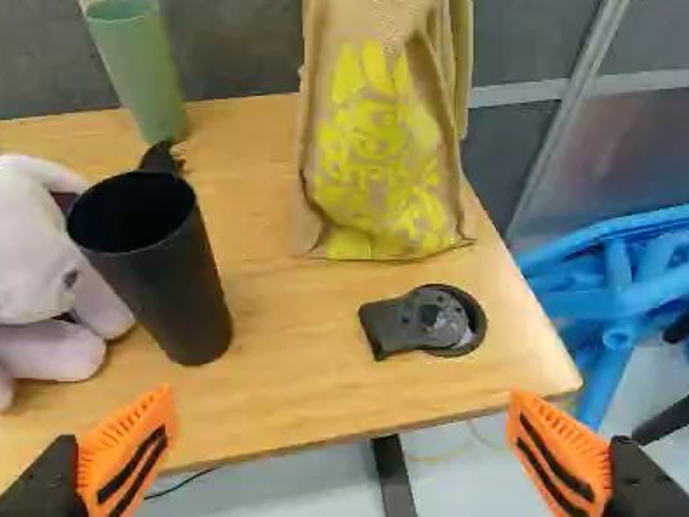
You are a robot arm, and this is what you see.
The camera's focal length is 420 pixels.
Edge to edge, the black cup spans 7.7 centimeters.
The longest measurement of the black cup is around 16.5 centimeters.
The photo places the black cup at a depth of 34.3 centimeters.
